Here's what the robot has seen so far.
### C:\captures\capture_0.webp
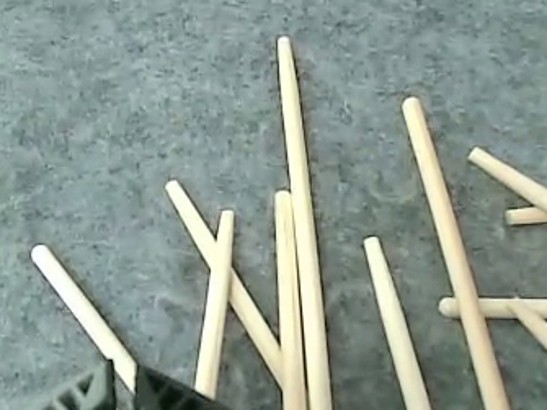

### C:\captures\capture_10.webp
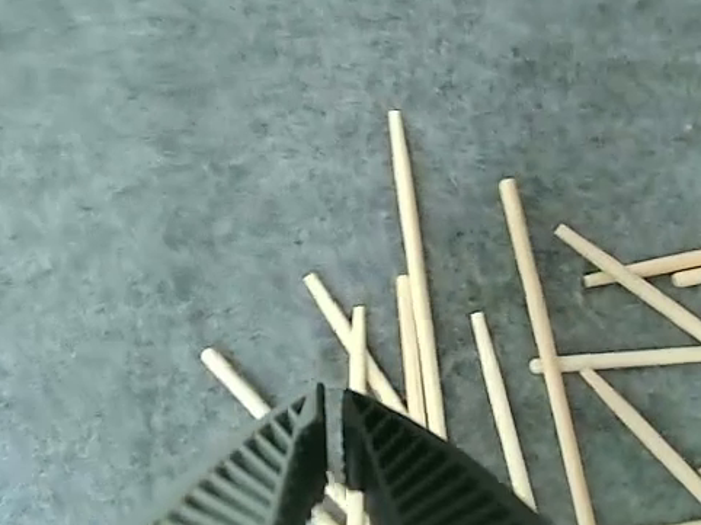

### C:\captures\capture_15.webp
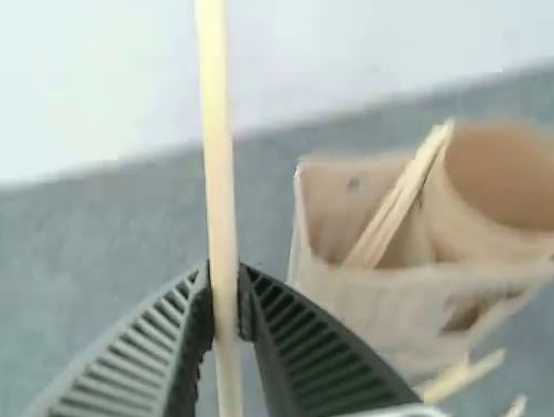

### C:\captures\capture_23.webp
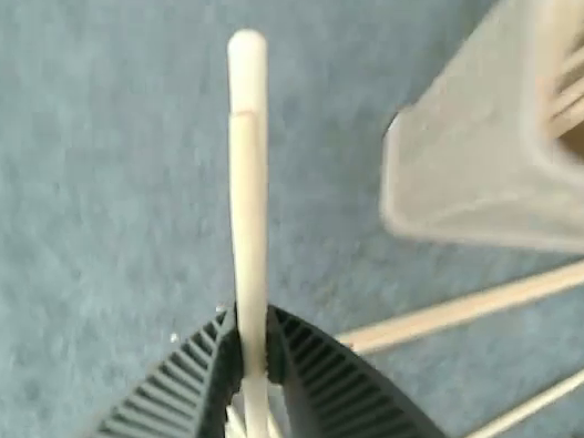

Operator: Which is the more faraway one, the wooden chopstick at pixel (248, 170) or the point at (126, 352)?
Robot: The point at (126, 352).
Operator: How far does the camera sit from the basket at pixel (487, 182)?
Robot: About 181 mm.
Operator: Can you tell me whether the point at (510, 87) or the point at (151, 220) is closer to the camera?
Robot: The point at (510, 87).
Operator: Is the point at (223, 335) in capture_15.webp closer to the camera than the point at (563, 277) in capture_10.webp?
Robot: Yes.
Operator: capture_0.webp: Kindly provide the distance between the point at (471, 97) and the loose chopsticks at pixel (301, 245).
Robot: About 81 mm.
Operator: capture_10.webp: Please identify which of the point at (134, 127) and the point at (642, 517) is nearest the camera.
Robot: The point at (642, 517).
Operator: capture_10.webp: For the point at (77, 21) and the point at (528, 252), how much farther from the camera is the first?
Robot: About 35 mm.
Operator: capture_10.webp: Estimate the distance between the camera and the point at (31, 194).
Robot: About 257 mm.
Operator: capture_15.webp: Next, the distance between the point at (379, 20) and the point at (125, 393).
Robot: About 449 mm.
